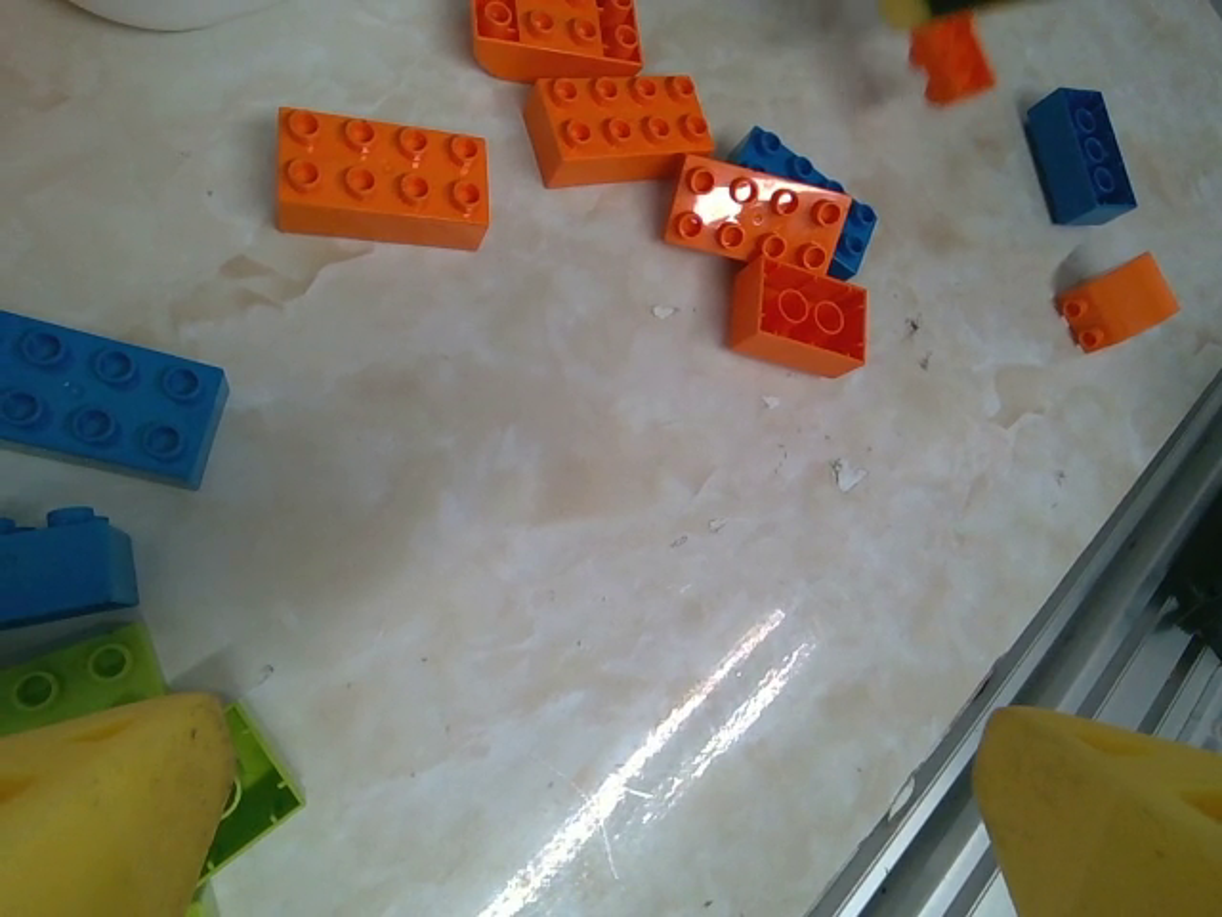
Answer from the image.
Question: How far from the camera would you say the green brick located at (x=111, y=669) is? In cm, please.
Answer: 18.8

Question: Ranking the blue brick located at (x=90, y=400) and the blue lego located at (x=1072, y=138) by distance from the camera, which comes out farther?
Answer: blue lego

